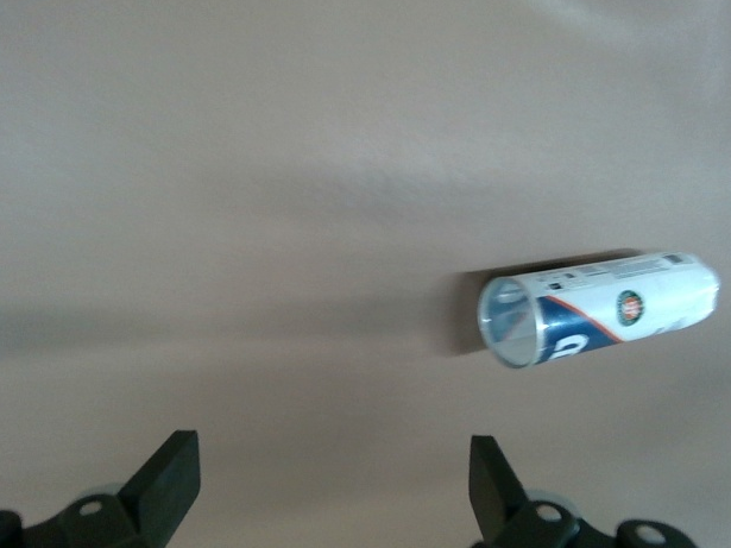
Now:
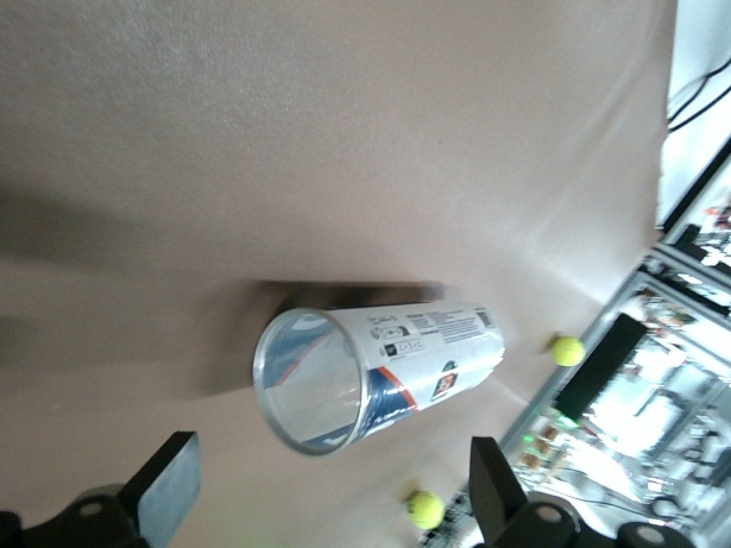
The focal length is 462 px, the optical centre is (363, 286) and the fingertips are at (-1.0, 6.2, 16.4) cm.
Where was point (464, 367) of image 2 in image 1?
[650, 298]
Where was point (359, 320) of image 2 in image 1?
[532, 275]
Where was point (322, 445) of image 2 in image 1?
[524, 363]
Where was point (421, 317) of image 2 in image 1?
[591, 267]
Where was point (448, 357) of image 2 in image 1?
[622, 287]
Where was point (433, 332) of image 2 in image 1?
[602, 273]
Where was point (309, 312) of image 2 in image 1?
[504, 281]
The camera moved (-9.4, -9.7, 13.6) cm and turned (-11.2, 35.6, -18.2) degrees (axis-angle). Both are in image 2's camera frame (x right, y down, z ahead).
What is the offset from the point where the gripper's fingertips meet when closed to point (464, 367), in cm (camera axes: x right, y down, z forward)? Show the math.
Same point in image 1: (650, 298)
Lens distortion: small
Corrected for the turn = (650, 298) rotated by (11.2, -35.6, 18.2) degrees = (335, 245)
Shift in x = 335 − 464 = -129 px
Pixels from centre = 335 − 363 = -28 px
Depth = (focal length × move right − pixels from centre × move ahead) / shift = (462 × (-9.4) − (-28) × 13.6) / (-129) = (-4342.8 − (-380.8)) / (-129) = -3962 / (-129) = 30.7 cm
Right of the camera = (x − centre x) × depth / focal length = (464 − 363) × 30.7 / 462 = 6.7 cm
Down from the camera = (y − centre y) × depth / focal length = (367 − 286) × 30.7 / 462 = 5.4 cm
From the fingertips = (right, down, depth) − fingertips = (6.7, 5.4, 30.7) − (-1.0, 6.2, 16.4) = (7.7, -0.8, 14.3) cm
Is that point where the fingertips would close? no
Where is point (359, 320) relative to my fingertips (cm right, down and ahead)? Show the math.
Same point in image 1: (532, 275)
Lens distortion: small
Corrected for the turn = (532, 275) rotated by (11.2, -35.6, 18.2) degrees = (249, 190)
Shift in y = 190 − 320 = -130 px
Pixels from centre = 190 − 286 = -96 px
Depth = (focal length × move down − pixels from centre × move ahead) / shift = (462 × (-9.7) − (-96) × 13.6) / (-130) = (-4481.4 − (-1305.6)) / (-130) = -3175.8 / (-130) = 24.4 cm
Right of the camera = (x − centre x) × depth / focal length = (359 − 363) × 24.4 / 462 = -0.2 cm
Down from the camera = (y − centre y) × depth / focal length = (320 − 286) × 24.4 / 462 = 1.8 cm
From the fingertips = (right, down, depth) − fingertips = (-0.2, 1.8, 24.4) − (-1.0, 6.2, 16.4) = (0.8, -4.4, 8.0) cm
Is that point where the fingertips would close? no
